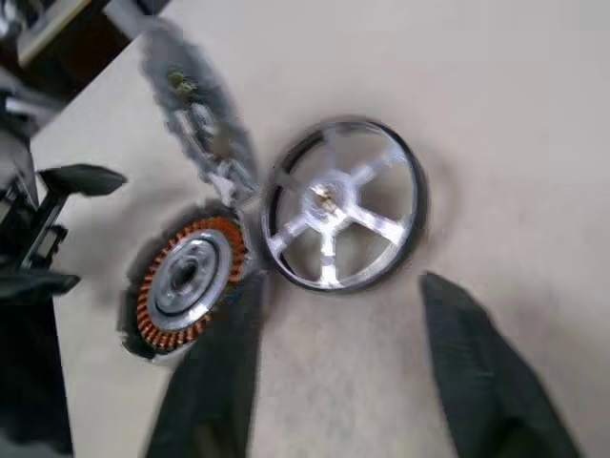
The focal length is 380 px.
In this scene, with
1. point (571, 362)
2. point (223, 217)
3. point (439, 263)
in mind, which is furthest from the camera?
point (223, 217)

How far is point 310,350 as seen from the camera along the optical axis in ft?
0.527

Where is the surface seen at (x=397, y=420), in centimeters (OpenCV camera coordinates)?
(3.4, 6.6, 13.1)

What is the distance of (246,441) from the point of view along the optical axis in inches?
2.80

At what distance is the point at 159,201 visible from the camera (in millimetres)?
290

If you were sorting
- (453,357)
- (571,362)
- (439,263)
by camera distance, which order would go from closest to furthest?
1. (453,357)
2. (571,362)
3. (439,263)

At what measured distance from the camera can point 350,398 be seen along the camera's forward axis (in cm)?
14.3

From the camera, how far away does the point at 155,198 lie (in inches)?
11.62

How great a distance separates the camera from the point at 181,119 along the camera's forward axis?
185mm

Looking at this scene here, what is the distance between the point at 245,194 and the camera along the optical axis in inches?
6.81

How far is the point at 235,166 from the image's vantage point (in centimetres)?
16.8

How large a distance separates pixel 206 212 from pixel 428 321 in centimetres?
15.1

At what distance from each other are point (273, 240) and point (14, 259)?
20.5cm

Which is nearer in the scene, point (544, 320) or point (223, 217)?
point (544, 320)

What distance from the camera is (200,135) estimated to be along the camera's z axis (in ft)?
0.594

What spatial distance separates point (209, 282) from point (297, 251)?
0.152ft

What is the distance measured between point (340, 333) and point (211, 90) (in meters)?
0.115

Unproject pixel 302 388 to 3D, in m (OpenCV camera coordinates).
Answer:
(0.002, 0.065, 0.153)

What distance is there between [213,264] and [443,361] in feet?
0.424

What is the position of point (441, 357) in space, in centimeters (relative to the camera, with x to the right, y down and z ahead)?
(3.1, 2.8, 8.1)

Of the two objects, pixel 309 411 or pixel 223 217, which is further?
pixel 223 217

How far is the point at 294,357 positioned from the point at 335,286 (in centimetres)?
3.5
